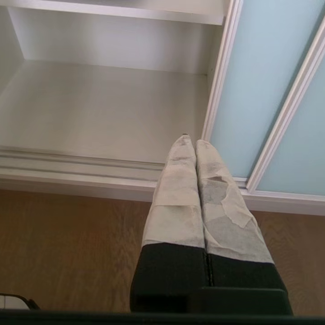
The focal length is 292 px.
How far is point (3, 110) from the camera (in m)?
0.964
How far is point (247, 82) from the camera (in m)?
0.589
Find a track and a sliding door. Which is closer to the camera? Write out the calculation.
Track: at (56, 164), depth ≈ 85.2 cm
Sliding door: at (259, 90), depth ≈ 60.0 cm
Comparison: 60.0 < 85.2
Answer: sliding door
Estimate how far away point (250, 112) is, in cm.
64.8
